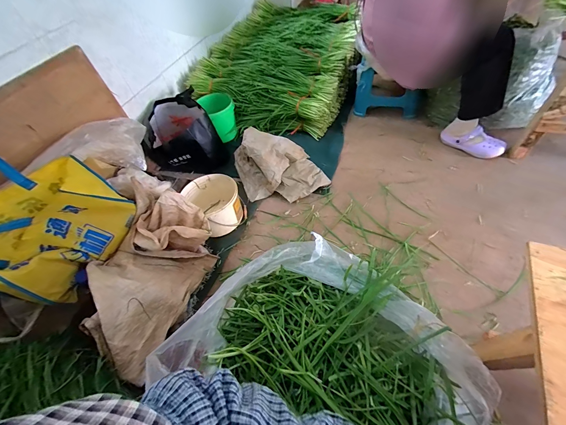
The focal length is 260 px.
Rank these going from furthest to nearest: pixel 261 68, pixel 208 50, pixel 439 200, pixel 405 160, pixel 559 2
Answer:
pixel 208 50, pixel 261 68, pixel 405 160, pixel 439 200, pixel 559 2

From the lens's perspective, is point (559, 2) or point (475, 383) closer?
point (475, 383)

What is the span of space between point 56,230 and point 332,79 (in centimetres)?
119.4

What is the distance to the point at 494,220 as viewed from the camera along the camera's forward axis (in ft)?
3.00

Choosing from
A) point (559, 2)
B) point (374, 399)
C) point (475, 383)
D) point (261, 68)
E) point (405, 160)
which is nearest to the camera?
point (475, 383)

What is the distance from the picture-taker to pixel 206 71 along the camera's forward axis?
132.1cm

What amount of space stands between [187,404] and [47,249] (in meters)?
0.69

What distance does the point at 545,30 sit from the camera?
36.29 inches

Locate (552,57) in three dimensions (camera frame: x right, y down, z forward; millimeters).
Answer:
(985, -564, 967)

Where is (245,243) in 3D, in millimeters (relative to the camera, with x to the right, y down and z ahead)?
(-141, 114, 982)

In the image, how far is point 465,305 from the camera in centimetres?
77.5

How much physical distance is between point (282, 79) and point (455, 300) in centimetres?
112.5

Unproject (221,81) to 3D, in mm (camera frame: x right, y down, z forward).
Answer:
(-297, -634, 1284)

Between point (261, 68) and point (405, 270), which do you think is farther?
point (261, 68)

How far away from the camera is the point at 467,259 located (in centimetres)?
84.6

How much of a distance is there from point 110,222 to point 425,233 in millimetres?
1017

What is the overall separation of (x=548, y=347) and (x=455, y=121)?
1049 mm

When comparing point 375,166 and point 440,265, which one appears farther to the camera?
point 375,166

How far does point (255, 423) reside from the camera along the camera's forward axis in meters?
0.24

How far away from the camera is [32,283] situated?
62.2 cm

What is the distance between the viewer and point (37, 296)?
644 millimetres

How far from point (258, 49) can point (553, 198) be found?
142.6 centimetres

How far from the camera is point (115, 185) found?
0.83 m
